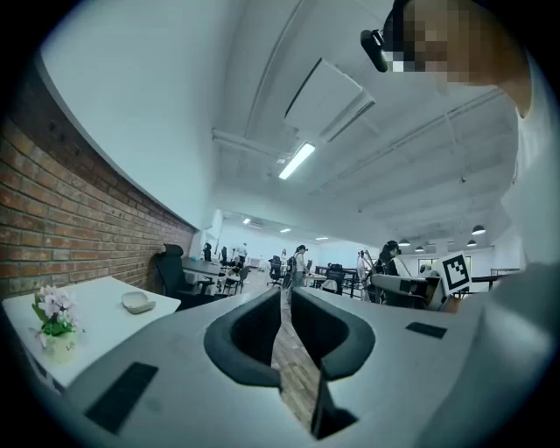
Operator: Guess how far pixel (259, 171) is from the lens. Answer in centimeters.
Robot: 339.0 centimeters.
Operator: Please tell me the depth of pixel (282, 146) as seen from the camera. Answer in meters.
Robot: 2.538 meters.
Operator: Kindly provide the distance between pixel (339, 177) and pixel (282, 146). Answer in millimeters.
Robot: 1732 millimeters.
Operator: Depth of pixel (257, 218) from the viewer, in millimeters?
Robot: 3677 millimeters.
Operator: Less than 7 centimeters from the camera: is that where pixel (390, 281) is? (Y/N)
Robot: N.
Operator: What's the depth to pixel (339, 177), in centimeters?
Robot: 327.4 centimeters.
